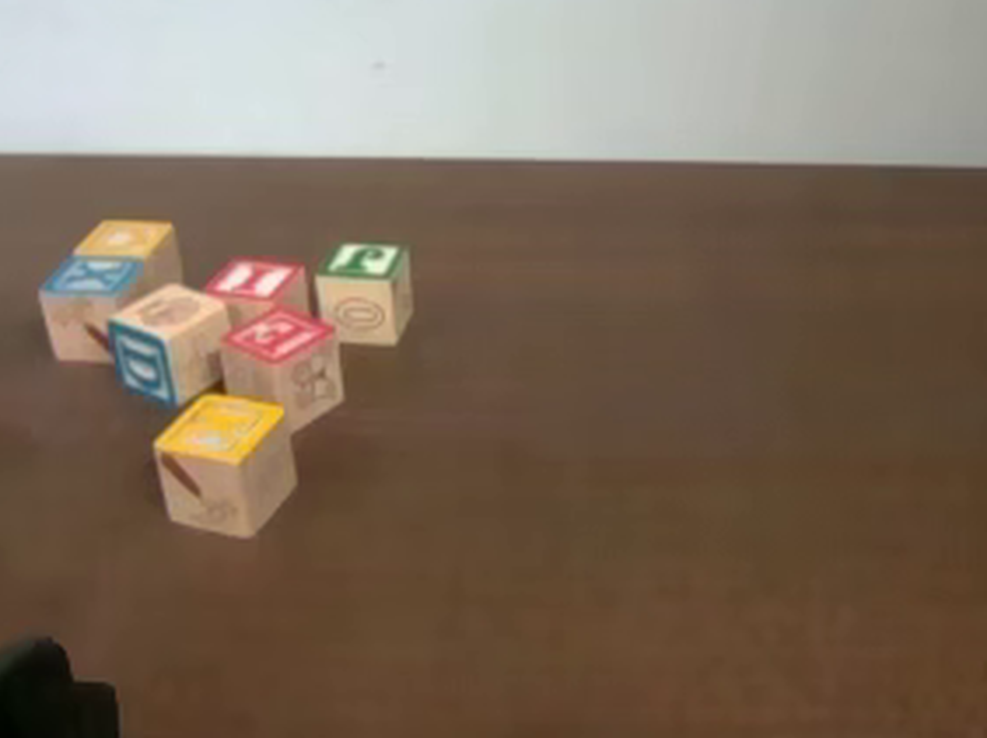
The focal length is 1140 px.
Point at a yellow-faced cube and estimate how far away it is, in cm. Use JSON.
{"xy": [222, 449], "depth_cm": 34.8}
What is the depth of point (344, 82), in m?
0.608
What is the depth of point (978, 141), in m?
0.646
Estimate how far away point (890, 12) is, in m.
0.606
